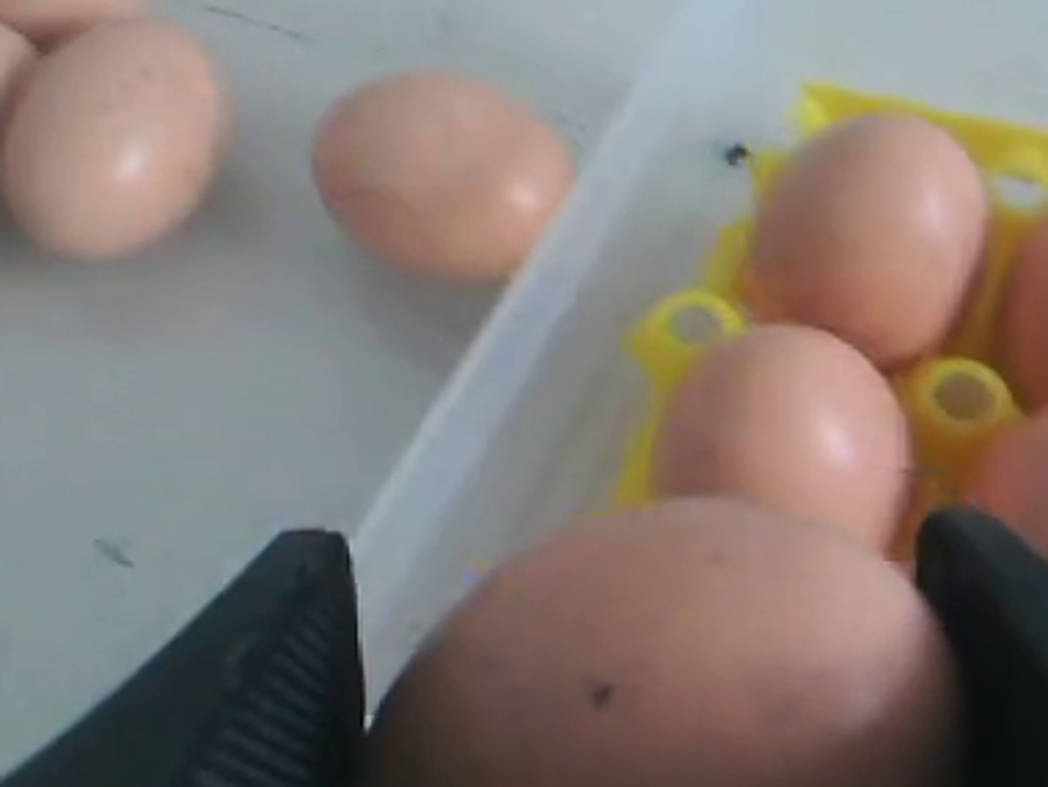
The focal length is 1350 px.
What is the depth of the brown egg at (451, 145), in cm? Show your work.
Real size ≈ 4.0 cm
Endpoints: (383, 255), (488, 87)
Size in pixels = √((488 - 383)² + (255 - 87)²) = 198 px
Depth = focal length × real size / size in pixels = 1350 × 4.0 / 198 = 27.3 cm
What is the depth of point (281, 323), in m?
0.302
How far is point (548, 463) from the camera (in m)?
0.281
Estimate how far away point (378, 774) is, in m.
0.096
